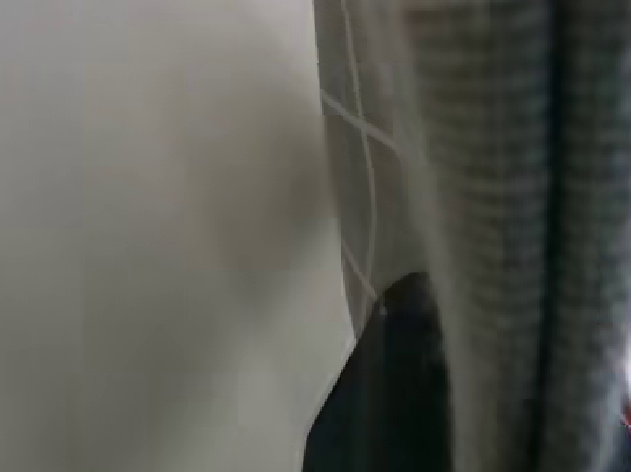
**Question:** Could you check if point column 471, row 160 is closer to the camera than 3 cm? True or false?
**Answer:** False.

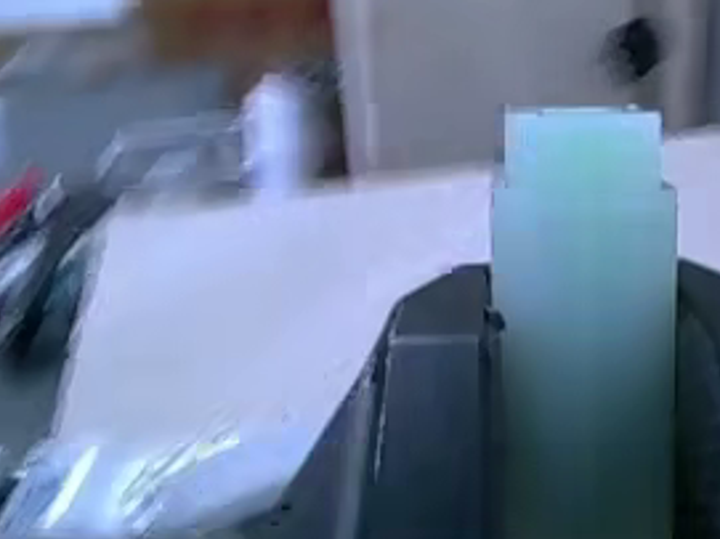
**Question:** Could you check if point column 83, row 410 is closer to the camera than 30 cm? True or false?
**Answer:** False.

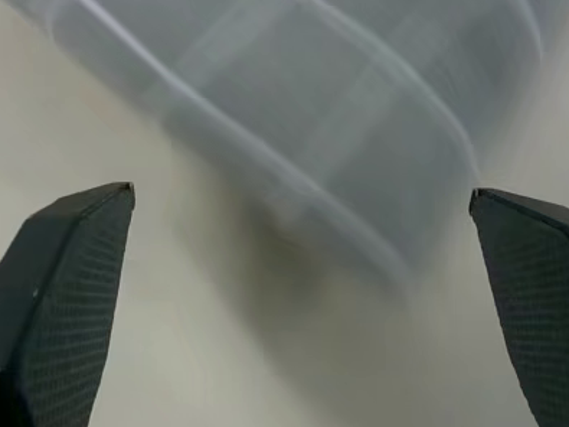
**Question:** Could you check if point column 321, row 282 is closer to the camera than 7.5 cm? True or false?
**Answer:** False.

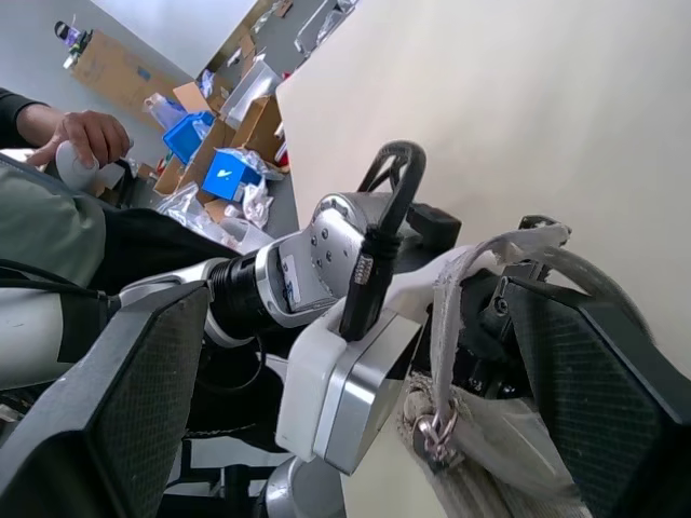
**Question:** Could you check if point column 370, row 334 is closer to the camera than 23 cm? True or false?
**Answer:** True.

